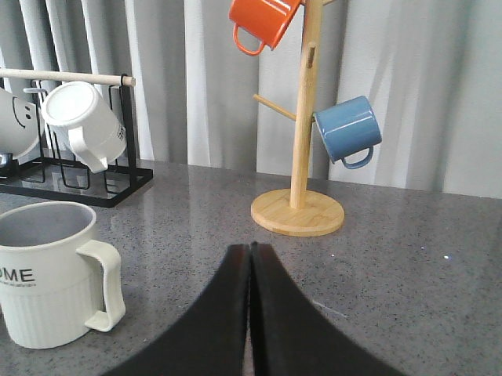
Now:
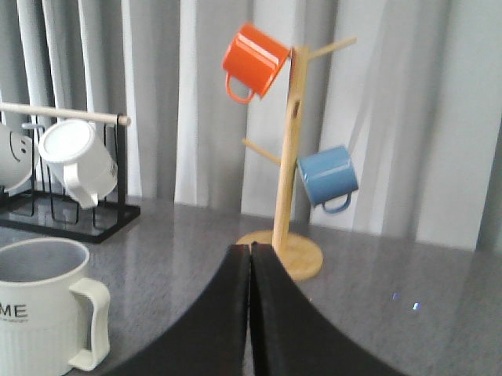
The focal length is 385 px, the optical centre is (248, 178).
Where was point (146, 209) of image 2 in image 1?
[158, 172]
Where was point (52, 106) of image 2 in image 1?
[56, 70]
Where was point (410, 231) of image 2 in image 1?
[437, 181]
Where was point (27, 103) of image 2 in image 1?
[30, 68]
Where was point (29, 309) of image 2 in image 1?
[36, 273]
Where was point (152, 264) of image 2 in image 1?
[167, 226]
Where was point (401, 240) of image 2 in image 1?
[428, 191]
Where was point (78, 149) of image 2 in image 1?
[81, 111]
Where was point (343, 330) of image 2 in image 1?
[369, 285]
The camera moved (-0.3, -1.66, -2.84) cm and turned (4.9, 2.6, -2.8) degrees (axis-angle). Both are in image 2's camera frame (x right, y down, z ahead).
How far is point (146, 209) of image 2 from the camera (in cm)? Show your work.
Match in image 1: (158, 172)
Lens distortion: small
Corrected for the turn = (158, 172) rotated by (-4.9, -2.6, 2.8) degrees = (139, 200)
Parallax in y = 200 - 209 = -9 px, too small to triangulate
Estimated depth ≈ 71.3 cm
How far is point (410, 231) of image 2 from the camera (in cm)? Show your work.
Match in image 1: (437, 181)
Lens distortion: small
Corrected for the turn = (437, 181) rotated by (-4.9, -2.6, 2.8) degrees = (416, 222)
Parallax in y = 222 - 231 = -9 px, too small to triangulate
Estimated depth ≈ 70.2 cm
